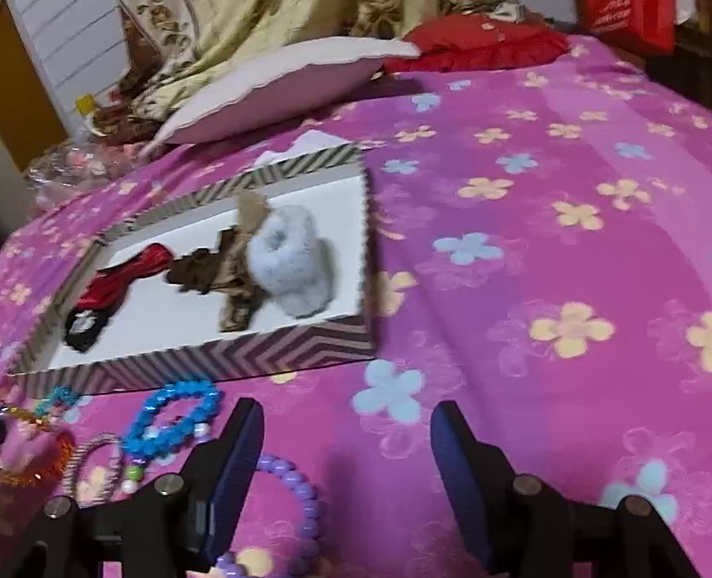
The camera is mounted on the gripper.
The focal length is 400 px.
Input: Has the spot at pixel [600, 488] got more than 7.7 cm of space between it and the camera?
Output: yes
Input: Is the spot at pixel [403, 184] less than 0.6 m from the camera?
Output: yes
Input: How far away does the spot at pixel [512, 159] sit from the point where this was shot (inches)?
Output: 13.1
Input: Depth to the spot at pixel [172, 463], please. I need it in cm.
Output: 19.0
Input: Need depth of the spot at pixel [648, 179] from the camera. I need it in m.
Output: 0.265
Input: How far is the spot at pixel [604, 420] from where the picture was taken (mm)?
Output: 147
